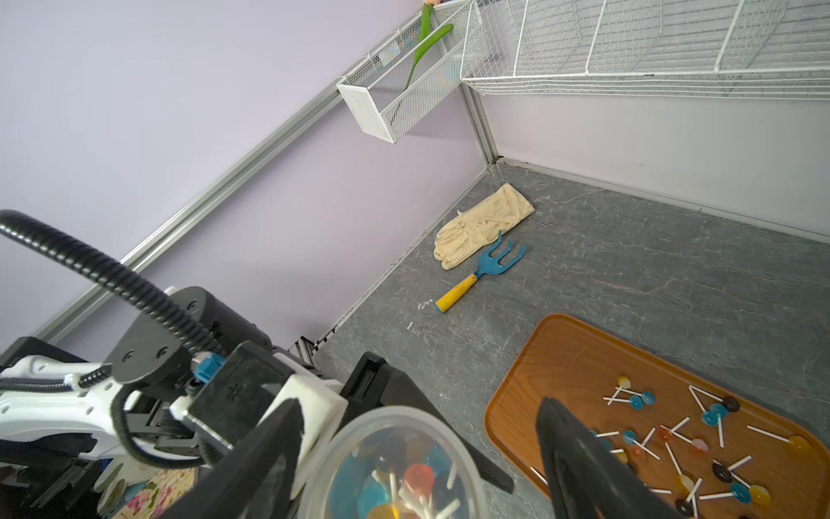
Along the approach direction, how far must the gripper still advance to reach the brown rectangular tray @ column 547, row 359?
approximately 28.2cm

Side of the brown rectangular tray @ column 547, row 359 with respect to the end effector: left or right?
right

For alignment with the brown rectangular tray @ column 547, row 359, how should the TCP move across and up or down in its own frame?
20.4cm to the right; 25.9cm down

